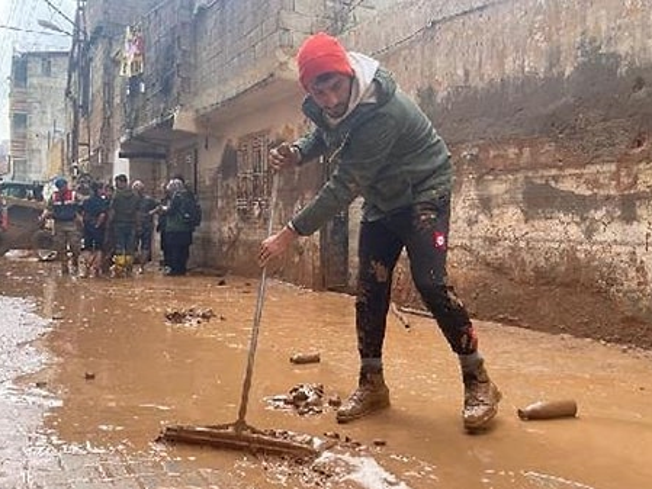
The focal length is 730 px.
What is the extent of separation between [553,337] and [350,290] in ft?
11.8

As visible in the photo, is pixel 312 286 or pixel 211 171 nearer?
pixel 312 286

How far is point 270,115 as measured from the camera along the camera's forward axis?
11063 millimetres

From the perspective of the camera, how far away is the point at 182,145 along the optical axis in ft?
49.7

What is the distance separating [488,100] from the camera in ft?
20.6

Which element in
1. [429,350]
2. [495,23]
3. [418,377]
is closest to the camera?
[418,377]

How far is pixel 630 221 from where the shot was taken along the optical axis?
195 inches

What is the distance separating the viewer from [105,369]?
4.09 metres

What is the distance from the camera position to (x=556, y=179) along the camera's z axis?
5553 millimetres

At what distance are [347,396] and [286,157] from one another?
1.18 m

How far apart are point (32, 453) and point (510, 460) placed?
165 cm

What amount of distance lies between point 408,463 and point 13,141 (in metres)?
57.2

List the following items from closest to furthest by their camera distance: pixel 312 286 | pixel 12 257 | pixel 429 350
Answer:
pixel 429 350 < pixel 312 286 < pixel 12 257

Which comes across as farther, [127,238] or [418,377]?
[127,238]

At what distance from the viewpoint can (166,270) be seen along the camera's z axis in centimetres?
1290

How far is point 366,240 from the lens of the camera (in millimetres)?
3245

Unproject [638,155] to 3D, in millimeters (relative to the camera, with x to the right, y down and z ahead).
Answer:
(2078, -590, 4931)

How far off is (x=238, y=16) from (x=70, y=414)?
9.81 m

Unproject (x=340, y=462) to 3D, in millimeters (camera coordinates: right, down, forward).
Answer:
(49, 733, 2470)

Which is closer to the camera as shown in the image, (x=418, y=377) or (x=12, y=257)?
(x=418, y=377)

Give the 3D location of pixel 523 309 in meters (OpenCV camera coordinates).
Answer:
(1.56, 0.52, 5.84)

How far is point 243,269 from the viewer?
12.0 m

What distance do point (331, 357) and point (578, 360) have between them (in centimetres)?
152
